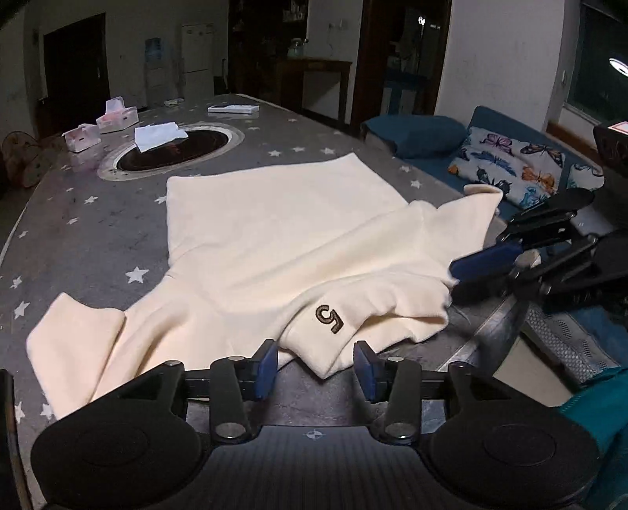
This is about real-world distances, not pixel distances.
d(the point at column 322, row 171, the point at column 272, row 188): 8.2 centimeters
measured depth of the point at column 355, row 77: 218.4 centimeters
line length the point at column 244, row 198 to the point at column 355, row 77: 255.1 centimeters
deeper object, the point at column 319, row 110 vs the point at column 272, row 188: the point at column 319, row 110
line length the point at column 319, row 110 to the point at column 414, row 313: 313.3 centimeters
depth of the point at column 244, row 198: 33.4 centimeters
